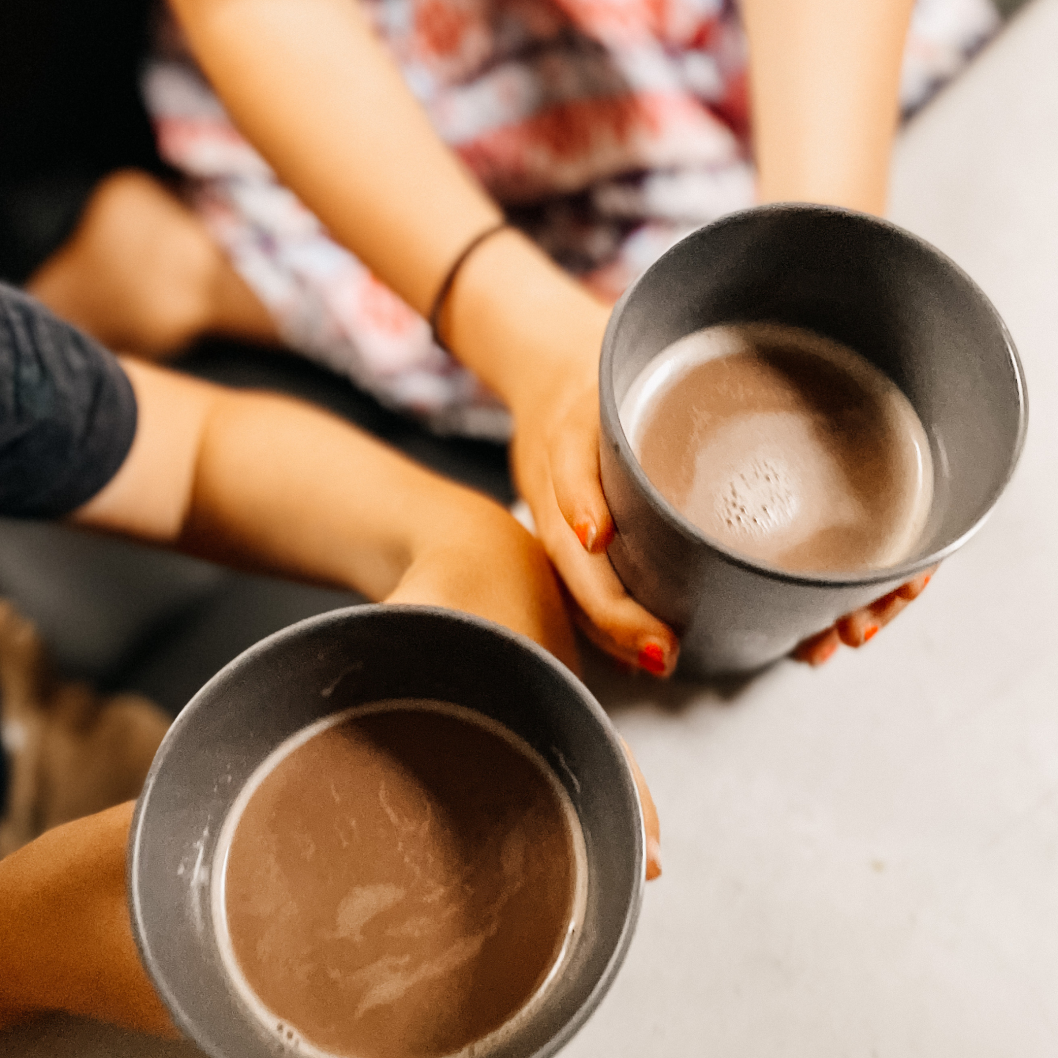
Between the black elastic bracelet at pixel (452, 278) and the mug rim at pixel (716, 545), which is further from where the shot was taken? The black elastic bracelet
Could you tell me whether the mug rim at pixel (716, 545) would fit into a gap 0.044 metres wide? Nope
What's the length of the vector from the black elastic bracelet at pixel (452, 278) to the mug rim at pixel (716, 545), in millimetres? 175 millimetres
